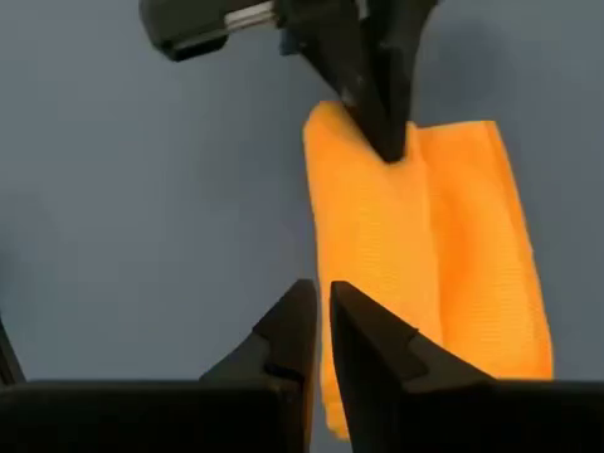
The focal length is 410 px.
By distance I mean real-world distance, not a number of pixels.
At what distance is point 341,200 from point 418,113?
0.299 ft

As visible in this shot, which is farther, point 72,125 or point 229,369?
point 72,125

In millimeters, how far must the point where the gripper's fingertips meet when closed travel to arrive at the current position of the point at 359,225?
81

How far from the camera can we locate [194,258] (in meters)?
0.234

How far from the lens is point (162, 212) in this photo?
0.251 meters

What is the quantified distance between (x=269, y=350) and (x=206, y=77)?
0.264 m

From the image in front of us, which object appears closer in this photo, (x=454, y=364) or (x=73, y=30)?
(x=454, y=364)

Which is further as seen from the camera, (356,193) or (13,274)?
(13,274)

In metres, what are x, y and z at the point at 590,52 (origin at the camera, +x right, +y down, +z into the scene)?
(0.163, -0.099, 0.238)

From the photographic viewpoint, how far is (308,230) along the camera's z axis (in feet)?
0.748

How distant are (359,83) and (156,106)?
0.550 feet

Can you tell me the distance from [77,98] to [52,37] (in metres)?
0.087

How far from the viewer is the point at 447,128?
0.712 feet

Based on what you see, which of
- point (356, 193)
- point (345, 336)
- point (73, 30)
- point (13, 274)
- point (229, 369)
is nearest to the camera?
point (229, 369)

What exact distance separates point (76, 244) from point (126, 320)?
67mm

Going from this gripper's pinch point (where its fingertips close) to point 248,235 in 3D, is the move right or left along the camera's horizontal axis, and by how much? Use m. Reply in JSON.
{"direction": "left", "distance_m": 0.036}

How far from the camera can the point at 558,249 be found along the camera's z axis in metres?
0.200

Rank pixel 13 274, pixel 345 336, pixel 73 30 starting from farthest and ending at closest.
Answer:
1. pixel 73 30
2. pixel 13 274
3. pixel 345 336

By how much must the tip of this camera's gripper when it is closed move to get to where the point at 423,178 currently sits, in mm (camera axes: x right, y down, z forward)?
(54, -43, 93)

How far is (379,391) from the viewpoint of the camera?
0.209 ft

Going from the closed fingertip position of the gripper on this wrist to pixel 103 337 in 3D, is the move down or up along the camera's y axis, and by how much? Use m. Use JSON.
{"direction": "down", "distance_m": 0.044}

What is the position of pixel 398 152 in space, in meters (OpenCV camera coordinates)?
(0.046, -0.035, 0.198)

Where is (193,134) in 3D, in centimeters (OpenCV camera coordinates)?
(-7.4, -6.2, 27.0)

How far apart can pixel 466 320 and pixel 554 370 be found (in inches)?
1.79

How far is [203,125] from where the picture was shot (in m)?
0.272

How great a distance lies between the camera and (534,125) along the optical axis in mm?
227

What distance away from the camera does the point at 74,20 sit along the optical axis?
1.127 feet
